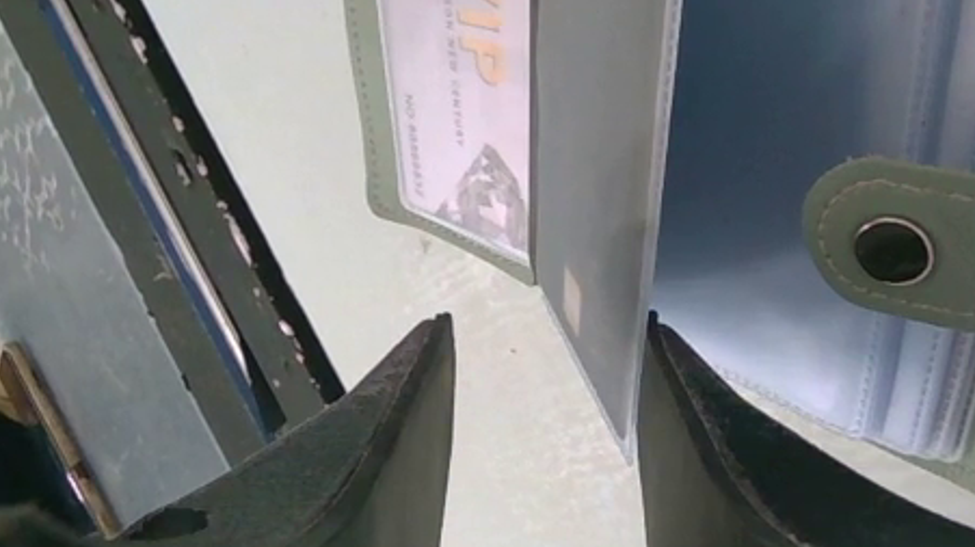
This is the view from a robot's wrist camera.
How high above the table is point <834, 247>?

30 millimetres

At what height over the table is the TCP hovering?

40 millimetres

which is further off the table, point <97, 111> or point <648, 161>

point <648, 161>

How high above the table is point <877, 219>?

29 millimetres

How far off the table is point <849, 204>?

30 millimetres

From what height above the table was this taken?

128 millimetres

